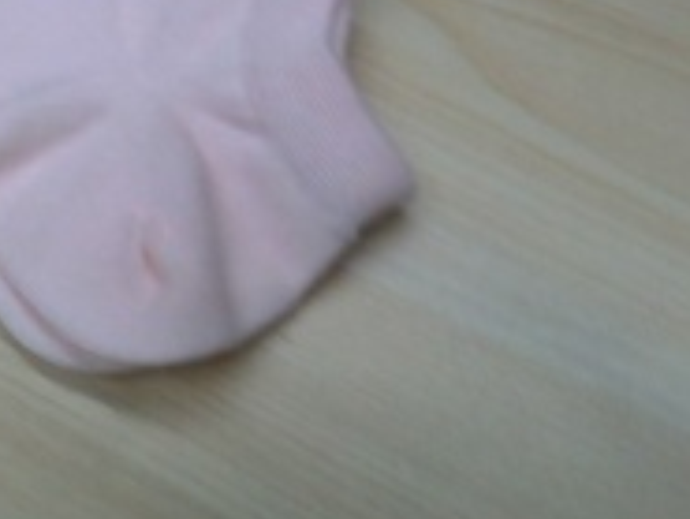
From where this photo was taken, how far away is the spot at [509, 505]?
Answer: Around 0.138m
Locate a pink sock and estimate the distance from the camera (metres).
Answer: [16, 110], 0.167m
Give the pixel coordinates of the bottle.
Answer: I can't spot any bottle.
